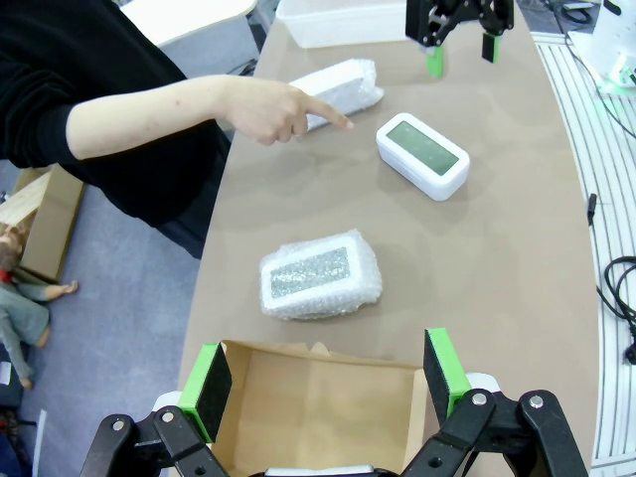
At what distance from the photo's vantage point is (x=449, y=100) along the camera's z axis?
1.826 ft

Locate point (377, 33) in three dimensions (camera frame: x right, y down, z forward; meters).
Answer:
(0.108, -0.417, 0.624)

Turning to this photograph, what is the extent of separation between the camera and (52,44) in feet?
1.246

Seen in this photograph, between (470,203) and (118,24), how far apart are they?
0.660m

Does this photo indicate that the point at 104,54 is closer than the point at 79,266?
Yes

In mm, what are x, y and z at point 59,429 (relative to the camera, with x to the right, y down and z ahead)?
(-1673, 1178, 1633)

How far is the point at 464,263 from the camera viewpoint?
0.456 meters

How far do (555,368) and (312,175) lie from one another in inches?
17.93

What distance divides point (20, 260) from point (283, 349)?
7.876ft

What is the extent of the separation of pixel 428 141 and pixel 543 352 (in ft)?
1.070

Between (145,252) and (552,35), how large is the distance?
6.877 feet

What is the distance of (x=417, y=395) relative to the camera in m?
0.334

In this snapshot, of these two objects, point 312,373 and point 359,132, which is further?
point 359,132

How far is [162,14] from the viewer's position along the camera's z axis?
3.388ft

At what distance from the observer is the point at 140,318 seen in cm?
173.4

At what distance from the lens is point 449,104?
55.4cm

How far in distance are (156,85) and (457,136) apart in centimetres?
54.1

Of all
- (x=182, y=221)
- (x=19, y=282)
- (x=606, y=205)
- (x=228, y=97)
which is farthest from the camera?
(x=19, y=282)

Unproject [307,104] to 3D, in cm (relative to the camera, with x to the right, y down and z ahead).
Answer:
(-1.8, -17.2, 42.3)

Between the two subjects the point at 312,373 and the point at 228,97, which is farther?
the point at 312,373

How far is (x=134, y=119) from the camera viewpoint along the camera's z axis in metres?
0.402

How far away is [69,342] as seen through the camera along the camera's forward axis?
6.022 ft

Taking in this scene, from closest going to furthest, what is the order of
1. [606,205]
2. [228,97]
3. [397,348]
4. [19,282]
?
[228,97] < [397,348] < [606,205] < [19,282]
